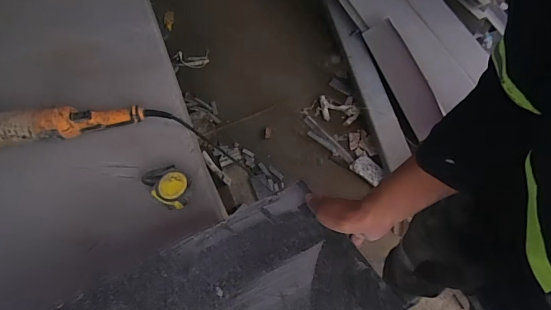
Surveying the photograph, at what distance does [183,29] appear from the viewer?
195.9cm

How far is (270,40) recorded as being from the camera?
193.9cm

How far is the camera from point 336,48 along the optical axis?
184.7 centimetres

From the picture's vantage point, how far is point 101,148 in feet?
2.386

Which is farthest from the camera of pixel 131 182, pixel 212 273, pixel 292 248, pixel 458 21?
pixel 458 21

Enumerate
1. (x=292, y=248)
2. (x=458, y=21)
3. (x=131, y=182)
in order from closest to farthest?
(x=292, y=248)
(x=131, y=182)
(x=458, y=21)

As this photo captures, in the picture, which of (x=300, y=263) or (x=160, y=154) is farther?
(x=160, y=154)

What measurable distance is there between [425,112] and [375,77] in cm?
28.1

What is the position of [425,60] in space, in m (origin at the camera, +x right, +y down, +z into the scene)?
(0.656, -0.413, 1.629)

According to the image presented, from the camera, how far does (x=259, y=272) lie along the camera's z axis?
1.754 ft

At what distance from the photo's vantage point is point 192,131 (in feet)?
2.446

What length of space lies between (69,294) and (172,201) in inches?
8.36

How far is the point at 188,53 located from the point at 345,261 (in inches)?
62.12

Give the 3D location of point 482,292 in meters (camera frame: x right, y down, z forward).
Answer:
(0.264, 0.176, 0.473)

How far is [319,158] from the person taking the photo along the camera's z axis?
5.183ft

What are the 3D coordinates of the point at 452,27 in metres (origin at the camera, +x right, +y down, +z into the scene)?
(0.765, -0.553, 1.606)

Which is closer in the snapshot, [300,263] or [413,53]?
[300,263]

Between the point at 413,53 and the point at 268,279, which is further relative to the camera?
the point at 413,53

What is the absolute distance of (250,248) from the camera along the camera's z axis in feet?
1.816

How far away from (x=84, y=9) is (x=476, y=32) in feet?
4.977

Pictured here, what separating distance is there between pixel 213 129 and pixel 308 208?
109.0cm

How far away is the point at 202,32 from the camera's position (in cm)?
196.4

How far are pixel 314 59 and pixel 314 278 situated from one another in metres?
1.422
